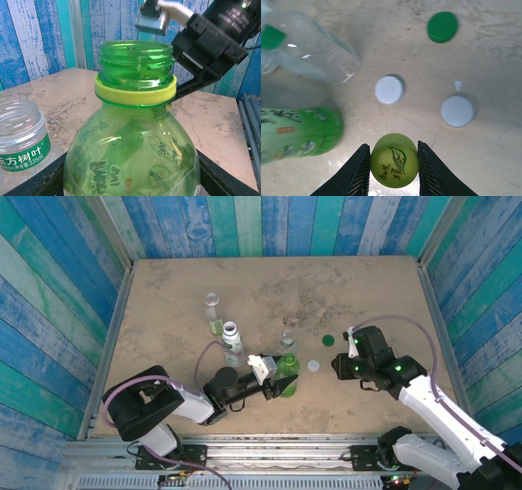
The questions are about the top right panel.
The width of the dark green cap located at x=442, y=27 is 0.039 metres.
The camera is separated from the dark green cap located at x=442, y=27 by 0.209 metres.
Looking at the bench located at x=489, y=163 and the yellow-green cap located at x=394, y=160, the one further back is the bench.
